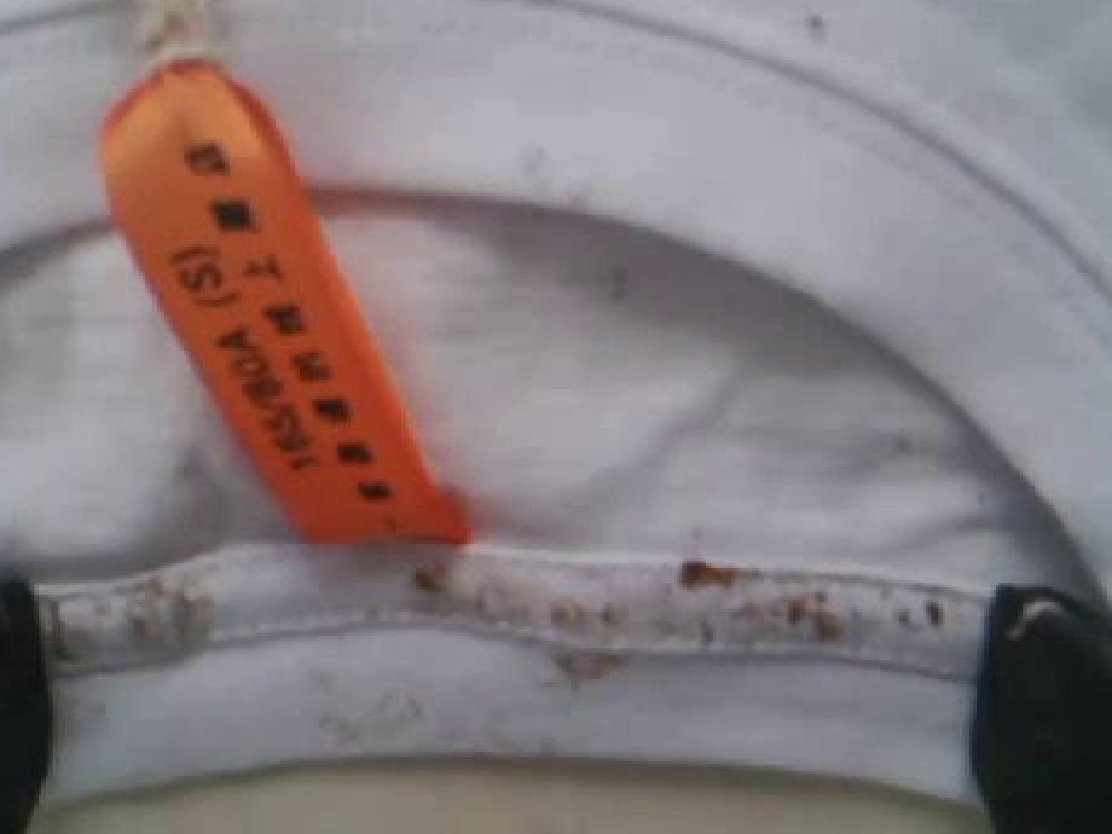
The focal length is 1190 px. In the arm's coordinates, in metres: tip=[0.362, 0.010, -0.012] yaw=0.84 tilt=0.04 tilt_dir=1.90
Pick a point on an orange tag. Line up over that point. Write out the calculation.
Orange tag: pixel (279, 327)
Going straight down, the gripper lands at: (524, 672)
Offset right in the image ~ -0.020 m
Offset up in the image ~ 0.041 m
Image right, in the arm's axes = (cos(yaw), sin(yaw)) = (cos(0.84), sin(0.84)) = (0.667, 0.745)
Image up, in the arm's axes = (-sin(yaw), cos(yaw)) = (-0.745, 0.667)
Move = offset right * image right + offset up * image up = -0.020 * (0.667, 0.745) + 0.041 * (-0.745, 0.667) = (-0.044, 0.012) m
Target = tip + move = (0.362, 0.010) + (-0.044, 0.012) = (0.318, 0.022) m
Length of the move = sqrt((-0.044)**2 + 0.012**2) = 0.046 m
Lined up already (within 0.02 m)? 0.046 >= 0.02, so no
